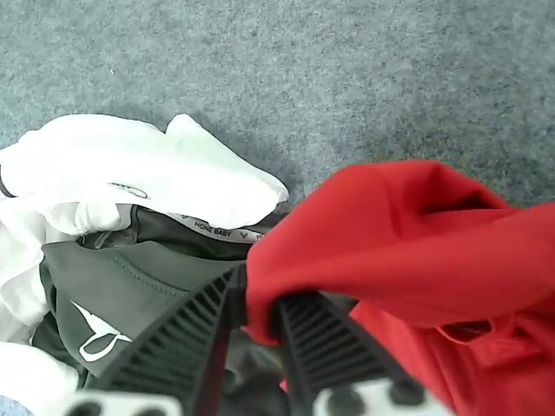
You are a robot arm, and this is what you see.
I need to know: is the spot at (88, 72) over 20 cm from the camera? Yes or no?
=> yes
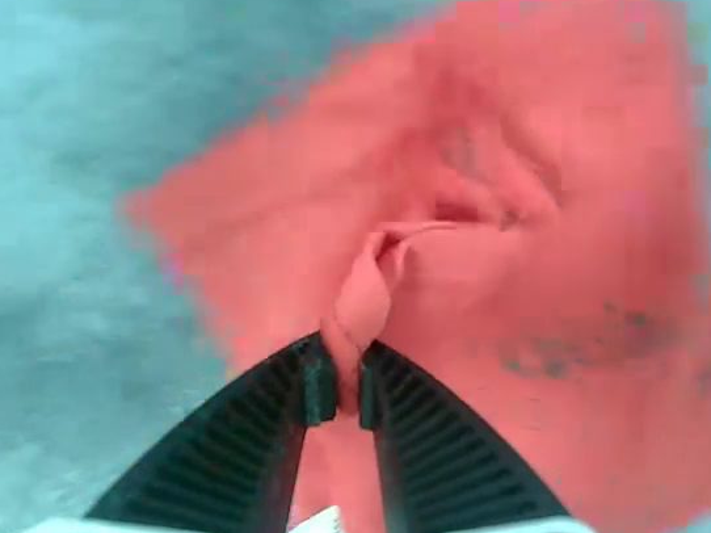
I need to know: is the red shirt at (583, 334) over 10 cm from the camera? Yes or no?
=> yes
